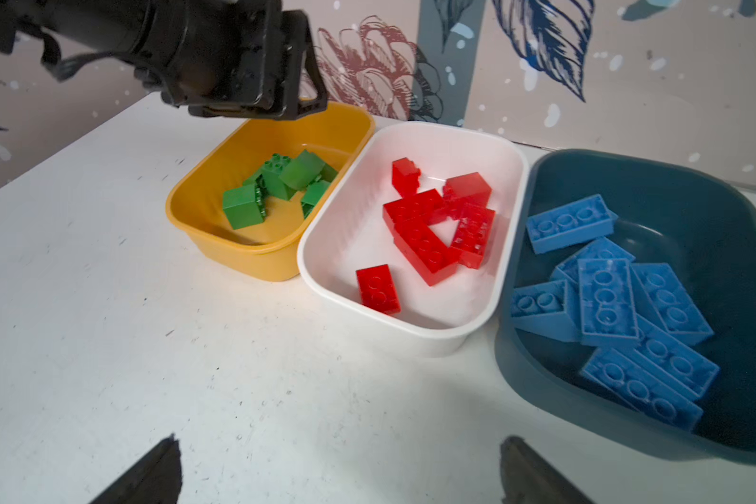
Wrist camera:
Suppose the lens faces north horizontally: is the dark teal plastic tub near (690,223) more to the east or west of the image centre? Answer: East.
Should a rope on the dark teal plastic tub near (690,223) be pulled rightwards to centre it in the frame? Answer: No.
